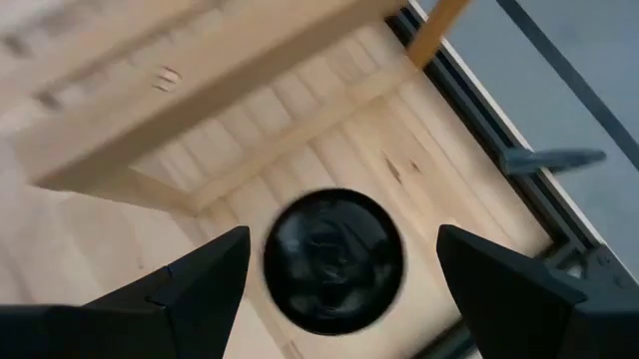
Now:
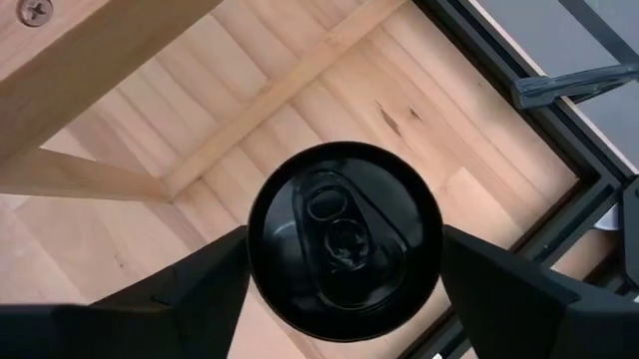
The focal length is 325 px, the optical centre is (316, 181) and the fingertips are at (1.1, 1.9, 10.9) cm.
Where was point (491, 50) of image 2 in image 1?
[486, 122]
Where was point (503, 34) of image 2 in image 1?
[497, 109]
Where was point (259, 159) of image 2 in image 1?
[275, 187]
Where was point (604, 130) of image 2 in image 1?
[576, 201]
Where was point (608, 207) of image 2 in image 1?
[571, 266]
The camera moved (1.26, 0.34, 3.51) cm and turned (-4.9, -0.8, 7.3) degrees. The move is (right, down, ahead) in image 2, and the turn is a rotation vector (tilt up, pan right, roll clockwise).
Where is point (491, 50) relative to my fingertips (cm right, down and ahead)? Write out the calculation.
Match in image 1: (486, 122)
Lens distortion: small
With the camera's turn undone = (486, 122) rotated by (4.9, 0.8, -7.3) degrees = (485, 70)
Parallax in y = 70 - 50 = 20 px
Pixels from centre = 70 - 181 = -111 px
Depth = (focal length × move down - pixels from centre × move ahead) / parallax = (325 × 0.34 - (-111) × 3.51) / 20 = (110.5 - (-389.61)) / 20 = 500.11 / 20 = 25.0 cm
Right of the camera ≈ 13.6 cm
Down from the camera ≈ -10.3 cm
From the fingertips = (right, down, depth) - fingertips = (13.6, -10.3, 25.0) - (1.1, 1.9, 10.9) = (12.5, -12.2, 14.1) cm
Between the fingers? no
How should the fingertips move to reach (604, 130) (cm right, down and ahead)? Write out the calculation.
Match in image 1: (576, 201)
Lens distortion: small
With the camera's turn undone = (576, 201) rotated by (4.9, 0.8, -7.3) degrees = (583, 139)
Parallax in x = 583 - 604 = -21 px
Pixels from centre = 583 - 316 = 267 px
Depth = (focal length × move right - pixels from centre × move ahead) / parallax = (325 × 1.26 - 267 × 3.51) / (-21) = (409.5 - 937.17) / (-21) = -527.67 / (-21) = 25.1 cm
Right of the camera ≈ 22.6 cm
Down from the camera ≈ -4.1 cm
From the fingertips = (right, down, depth) - fingertips = (22.6, -4.1, 25.1) - (1.1, 1.9, 10.9) = (21.5, -6.0, 14.2) cm
Between the fingers? no
